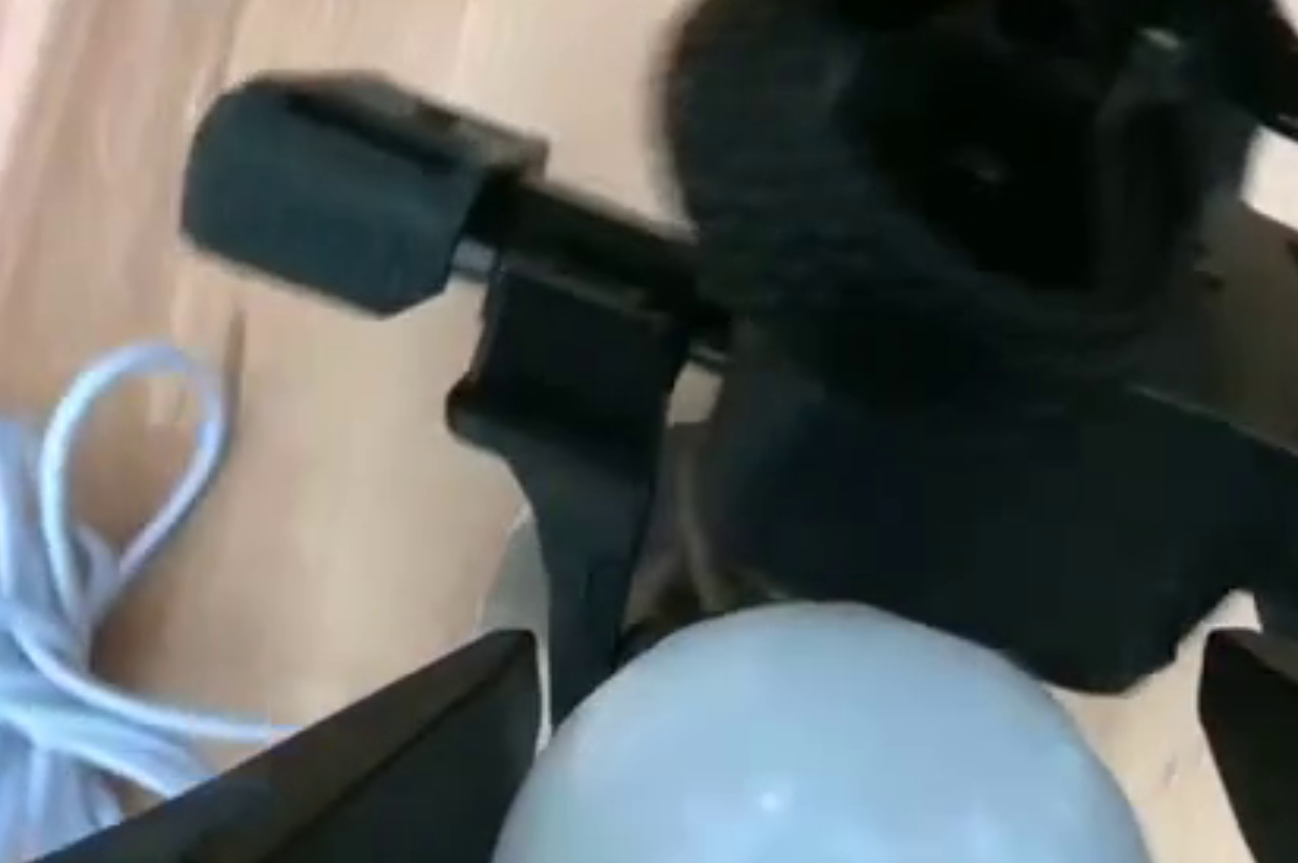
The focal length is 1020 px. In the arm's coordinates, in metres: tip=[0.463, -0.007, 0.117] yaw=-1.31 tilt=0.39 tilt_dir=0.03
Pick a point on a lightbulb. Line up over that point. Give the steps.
Lightbulb: pixel (823, 845)
Where the gripper would land: (881, 665)
Gap right in the picture ~ -0.010 m
Gap up in the picture ~ -0.008 m
Picture right, in the arm's axes = (cos(yaw), sin(yaw)) = (cos(-1.31), sin(-1.31)) = (0.258, -0.966)
Picture up, in the arm's axes = (-sin(yaw), cos(yaw)) = (0.966, 0.258)
Move = gap right * picture right + gap up * picture up = -0.010 * (0.258, -0.966) + (-0.008) * (0.966, 0.258) = (-0.010, 0.008) m
Goal = tip + move = (0.463, -0.007) + (-0.010, 0.008) = (0.453, 0.001) m
Length of the move = sqrt((-0.010)**2 + 0.008**2) = 0.013 m
Lined up before the move (within 0.02 m)? 0.013 < 0.02, so yes
